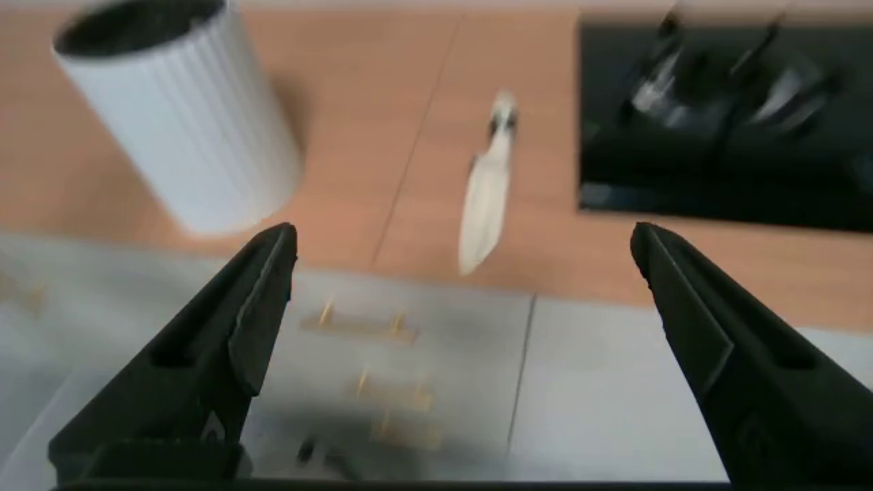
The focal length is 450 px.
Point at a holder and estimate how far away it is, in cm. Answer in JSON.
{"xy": [184, 111], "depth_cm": 38.0}
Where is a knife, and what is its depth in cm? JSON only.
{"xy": [487, 184], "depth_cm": 50.2}
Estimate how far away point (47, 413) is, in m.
1.236
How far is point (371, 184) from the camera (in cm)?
53.6
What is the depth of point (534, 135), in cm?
57.0
